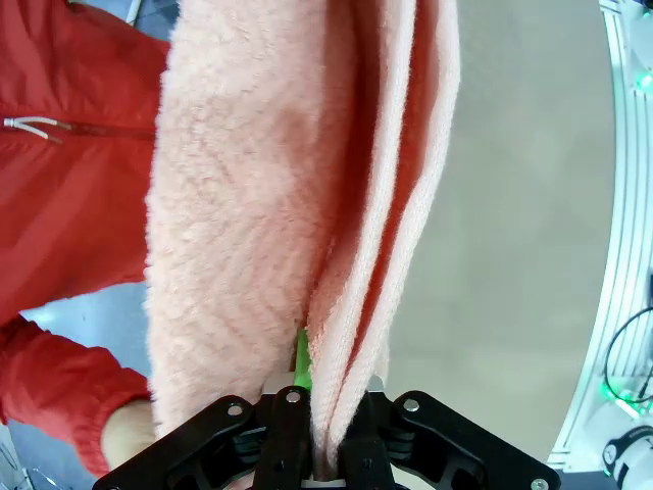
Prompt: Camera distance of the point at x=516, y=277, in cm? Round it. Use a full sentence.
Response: The distance from the camera to the point at x=516, y=277 comes out to 48 cm.

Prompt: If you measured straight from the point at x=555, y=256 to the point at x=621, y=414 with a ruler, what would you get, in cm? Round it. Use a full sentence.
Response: The distance separating the point at x=555, y=256 and the point at x=621, y=414 is roughly 42 cm.

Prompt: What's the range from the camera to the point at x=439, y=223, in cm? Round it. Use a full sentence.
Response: The point at x=439, y=223 lies at roughly 50 cm from the camera.

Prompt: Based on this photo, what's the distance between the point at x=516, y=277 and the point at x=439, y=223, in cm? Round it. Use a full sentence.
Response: From the point at x=516, y=277 to the point at x=439, y=223 it is 14 cm.

